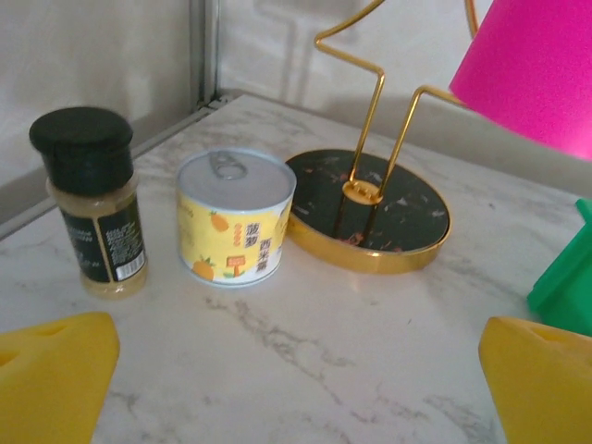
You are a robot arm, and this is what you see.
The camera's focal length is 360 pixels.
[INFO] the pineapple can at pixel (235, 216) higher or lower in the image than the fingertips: higher
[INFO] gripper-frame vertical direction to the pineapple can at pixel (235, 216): down
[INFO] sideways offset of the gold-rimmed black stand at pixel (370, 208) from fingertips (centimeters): 5.7 right
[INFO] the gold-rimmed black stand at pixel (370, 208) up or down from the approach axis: down
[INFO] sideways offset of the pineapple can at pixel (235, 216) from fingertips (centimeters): 3.6 left
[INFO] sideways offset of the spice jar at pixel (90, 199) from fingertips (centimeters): 9.7 left
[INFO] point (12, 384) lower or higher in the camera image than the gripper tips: lower
